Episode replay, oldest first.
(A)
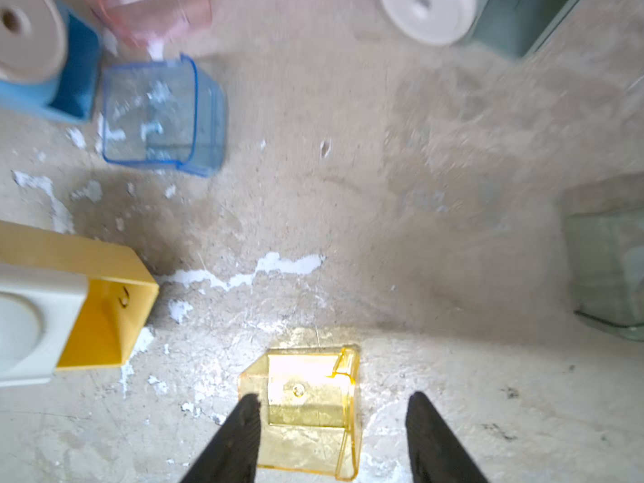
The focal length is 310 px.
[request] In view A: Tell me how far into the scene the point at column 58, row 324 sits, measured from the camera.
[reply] about 13.4 cm
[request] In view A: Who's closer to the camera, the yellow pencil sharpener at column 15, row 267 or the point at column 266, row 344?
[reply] the yellow pencil sharpener at column 15, row 267
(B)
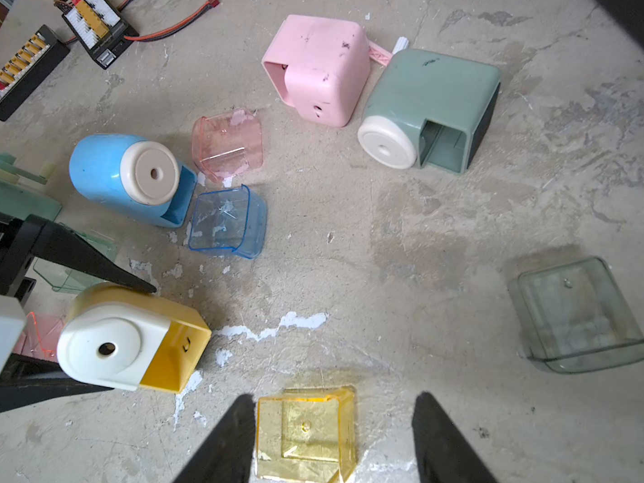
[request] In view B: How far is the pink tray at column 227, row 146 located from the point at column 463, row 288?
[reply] about 25.8 cm
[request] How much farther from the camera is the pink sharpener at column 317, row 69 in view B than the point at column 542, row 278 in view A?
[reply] 7.9 cm
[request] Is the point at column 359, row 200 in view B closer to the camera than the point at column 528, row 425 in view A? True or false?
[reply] false
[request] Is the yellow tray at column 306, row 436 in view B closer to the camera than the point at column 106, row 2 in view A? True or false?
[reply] false
